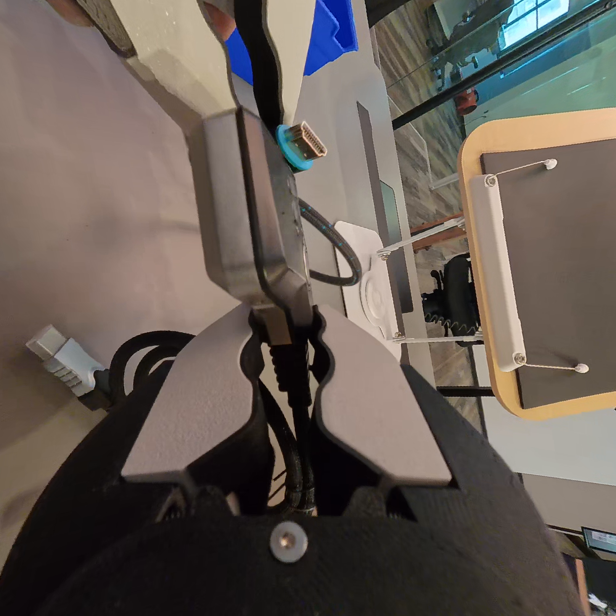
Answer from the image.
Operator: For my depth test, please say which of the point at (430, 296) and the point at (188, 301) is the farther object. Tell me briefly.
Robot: The point at (430, 296), I'd say.
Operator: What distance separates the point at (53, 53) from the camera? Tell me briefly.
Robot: Looks like 187 millimetres.
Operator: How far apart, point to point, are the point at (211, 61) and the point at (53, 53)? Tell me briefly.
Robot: Roughly 176 millimetres.
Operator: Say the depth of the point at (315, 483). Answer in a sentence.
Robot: It's about 121 millimetres away.
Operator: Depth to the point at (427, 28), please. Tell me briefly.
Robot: Depth: 5030 millimetres.
